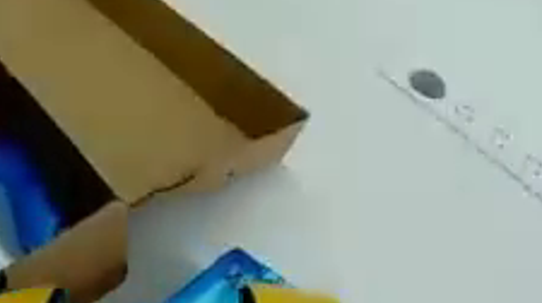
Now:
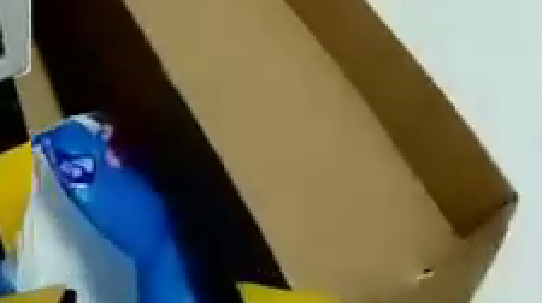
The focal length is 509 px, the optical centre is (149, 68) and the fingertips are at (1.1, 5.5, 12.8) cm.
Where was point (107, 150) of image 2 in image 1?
out of view
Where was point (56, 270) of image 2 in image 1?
out of view
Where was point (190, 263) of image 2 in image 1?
[48, 192]
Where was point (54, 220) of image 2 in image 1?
out of view
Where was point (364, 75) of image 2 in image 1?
[172, 56]
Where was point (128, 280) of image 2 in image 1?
[10, 211]
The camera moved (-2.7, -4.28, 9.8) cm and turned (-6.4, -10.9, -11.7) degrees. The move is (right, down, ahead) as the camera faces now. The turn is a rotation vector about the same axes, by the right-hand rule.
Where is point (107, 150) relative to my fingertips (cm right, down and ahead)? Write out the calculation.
Same point in image 1: out of view, so can't triangulate
Depth by eye ≈ 20.8 cm
Right of the camera = (x − centre x) × depth ÷ focal length = (107 − 149) × 20.8 ÷ 509 = -1.7 cm
Down from the camera = (y − centre y) × depth ÷ focal length = (150 − 68) × 20.8 ÷ 509 = 3.4 cm
Offset = (right, down, depth) − fingertips = (-1.7, 3.4, 20.8) − (1.1, 5.5, 12.8) = (-2.8, -2.1, 8.0) cm
Between the fingers? no
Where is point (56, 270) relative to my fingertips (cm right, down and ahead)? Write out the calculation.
Same point in image 1: out of view, so can't triangulate
Depth by eye ≈ 17.2 cm
Right of the camera ≈ -3.4 cm
Down from the camera ≈ 7.3 cm
Offset = (right, down, depth) − fingertips = (-3.4, 7.3, 17.2) − (1.1, 5.5, 12.8) = (-4.5, 1.8, 4.4) cm
Between the fingers? no
